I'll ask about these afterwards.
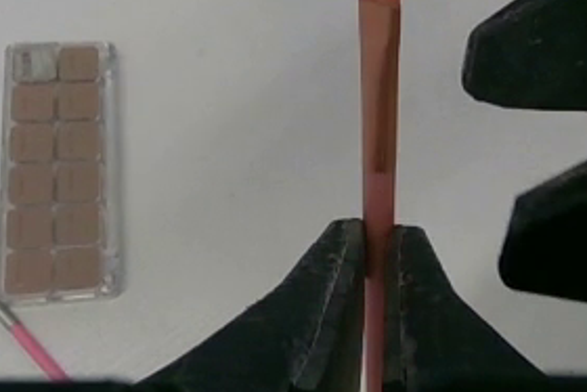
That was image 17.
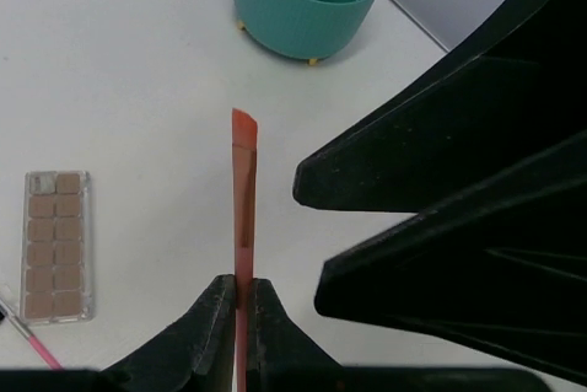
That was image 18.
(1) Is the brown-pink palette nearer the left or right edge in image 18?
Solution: left
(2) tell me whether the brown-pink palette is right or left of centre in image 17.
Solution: left
